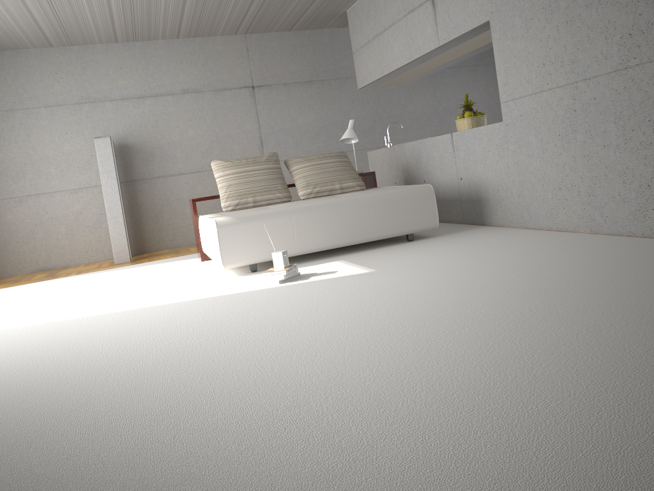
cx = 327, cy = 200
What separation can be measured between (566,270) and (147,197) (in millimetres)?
6606

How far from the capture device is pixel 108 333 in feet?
11.4

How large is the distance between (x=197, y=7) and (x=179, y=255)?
3225 millimetres

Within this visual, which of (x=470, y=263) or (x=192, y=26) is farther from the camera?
(x=192, y=26)

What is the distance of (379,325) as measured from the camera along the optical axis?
275 centimetres

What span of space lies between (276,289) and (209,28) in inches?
216

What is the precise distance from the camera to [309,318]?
10.2 ft

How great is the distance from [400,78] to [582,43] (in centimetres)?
392

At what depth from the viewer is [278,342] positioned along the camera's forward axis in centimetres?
272

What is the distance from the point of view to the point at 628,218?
13.4 feet

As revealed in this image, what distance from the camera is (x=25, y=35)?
7397 millimetres

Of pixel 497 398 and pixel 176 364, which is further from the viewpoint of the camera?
pixel 176 364

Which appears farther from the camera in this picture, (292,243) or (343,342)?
(292,243)

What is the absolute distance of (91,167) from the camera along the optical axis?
824 cm

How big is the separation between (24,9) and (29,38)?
45.1 inches

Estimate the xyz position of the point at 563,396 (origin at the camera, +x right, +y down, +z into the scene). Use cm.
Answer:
(71, 59, 170)

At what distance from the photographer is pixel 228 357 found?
261 centimetres

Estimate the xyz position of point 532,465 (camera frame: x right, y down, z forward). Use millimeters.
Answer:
(496, 639, 1363)

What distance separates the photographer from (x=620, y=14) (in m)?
3.88

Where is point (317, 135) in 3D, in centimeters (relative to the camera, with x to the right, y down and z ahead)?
(-15, -107, 929)

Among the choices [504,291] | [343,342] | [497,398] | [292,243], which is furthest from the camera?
[292,243]

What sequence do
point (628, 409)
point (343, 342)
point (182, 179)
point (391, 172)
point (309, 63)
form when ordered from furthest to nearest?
1. point (309, 63)
2. point (182, 179)
3. point (391, 172)
4. point (343, 342)
5. point (628, 409)

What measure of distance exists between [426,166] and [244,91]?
11.5 feet
